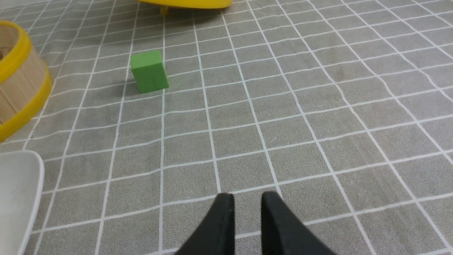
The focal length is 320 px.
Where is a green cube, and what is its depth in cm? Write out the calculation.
Location: (149, 75)
Endpoints: (143, 52), (153, 91)
Size in the image = sqrt((153 - 143)^2 + (91 - 52)^2) = 40 px
True size ≈ 5.0 cm
Depth = focal length * true size / size in the image = 320 * 5.0 / 40 = 40.0 cm
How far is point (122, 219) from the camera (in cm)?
26.1
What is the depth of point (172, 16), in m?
0.565
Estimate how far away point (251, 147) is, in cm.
30.5
